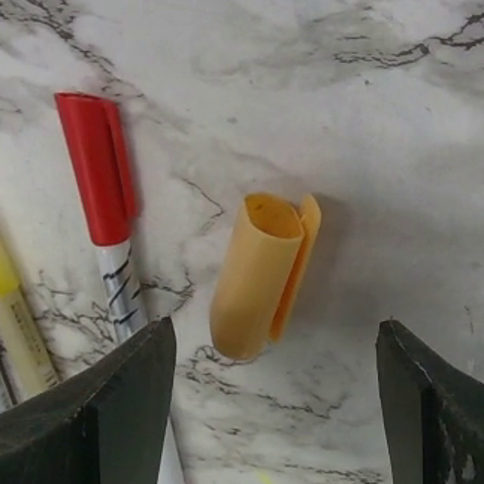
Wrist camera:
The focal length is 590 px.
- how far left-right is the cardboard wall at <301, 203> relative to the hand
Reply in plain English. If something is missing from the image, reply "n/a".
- n/a
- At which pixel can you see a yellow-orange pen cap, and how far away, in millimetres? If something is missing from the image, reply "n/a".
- <260, 274>, 142mm
